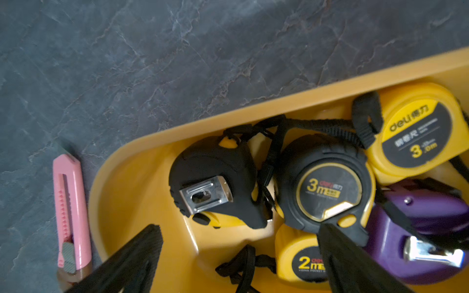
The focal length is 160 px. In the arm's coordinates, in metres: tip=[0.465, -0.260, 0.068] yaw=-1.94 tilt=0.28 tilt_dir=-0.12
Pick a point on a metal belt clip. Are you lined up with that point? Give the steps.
Metal belt clip: pixel (215, 182)
Spot straight below the gripper: (237, 220)
Gap right in the image ≈ -0.013 m
Gap up in the image ≈ 0.025 m
Image right, in the arm's axes = (cos(yaw), sin(yaw)) = (cos(-1.94), sin(-1.94)) = (-0.361, -0.933)
Image up, in the arm's axes = (-sin(yaw), cos(yaw)) = (0.933, -0.361)
Move = gap right * image right + gap up * image up = -0.013 * (-0.361, -0.933) + 0.025 * (0.933, -0.361) = (0.028, 0.003) m
Goal = tip + move = (0.465, -0.260) + (0.028, 0.003) = (0.493, -0.257) m
Length of the move = sqrt(0.028^2 + 0.003^2) = 0.028 m
Lined up (within 0.02 m)? 0.028 >= 0.02, so no
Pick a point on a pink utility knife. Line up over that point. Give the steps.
Pink utility knife: pixel (71, 210)
Spot straight below the gripper: (237, 220)
Gap right in the image ≈ -0.156 m
Gap up in the image ≈ -0.018 m (measured parallel to the ground, though from here the point appears above the landing spot)
Image right, in the arm's axes = (cos(yaw), sin(yaw)) = (cos(-1.94), sin(-1.94)) = (-0.361, -0.933)
Image up, in the arm's axes = (-sin(yaw), cos(yaw)) = (0.933, -0.361)
Move = gap right * image right + gap up * image up = -0.156 * (-0.361, -0.933) + (-0.018) * (0.933, -0.361) = (0.040, 0.152) m
Goal = tip + move = (0.465, -0.260) + (0.040, 0.152) = (0.505, -0.108) m
Length of the move = sqrt(0.040^2 + 0.152^2) = 0.157 m
Lined up before moving (within 0.02 m)? 0.157 >= 0.02, so no
